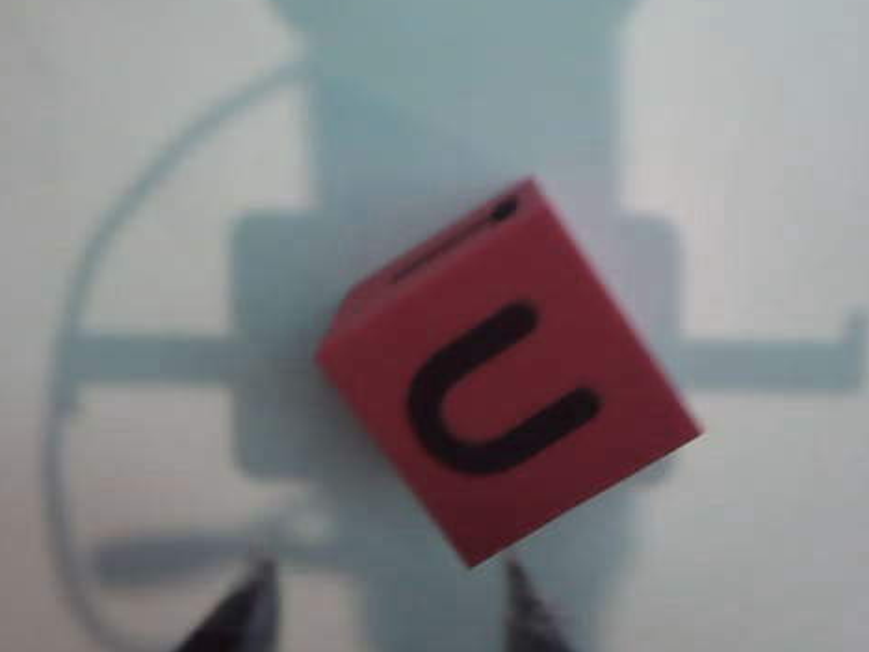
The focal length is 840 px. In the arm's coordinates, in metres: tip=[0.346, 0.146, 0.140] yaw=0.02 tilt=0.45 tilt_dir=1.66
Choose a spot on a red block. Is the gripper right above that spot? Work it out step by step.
Red block: at (483, 355)
Spot straight below the gripper: (432, 426)
Gap right in the image ≈ 0.009 m
Gap up in the image ≈ 0.013 m
Image right, in the arm's axes = (cos(yaw), sin(yaw)) = (cos(0.02), sin(0.02)) = (1.000, 0.020)
Image up, in the arm's axes = (-sin(yaw), cos(yaw)) = (-0.020, 1.000)
Move = gap right * image right + gap up * image up = 0.009 * (1.000, 0.020) + 0.013 * (-0.020, 1.000) = (0.009, 0.013) m
Target = tip + move = (0.346, 0.146) + (0.009, 0.013) = (0.355, 0.159) m
Distance to move = sqrt(0.009^2 + 0.013^2) = 0.016 m
Lined up (within 0.02 m)? 0.016 < 0.02, so yes
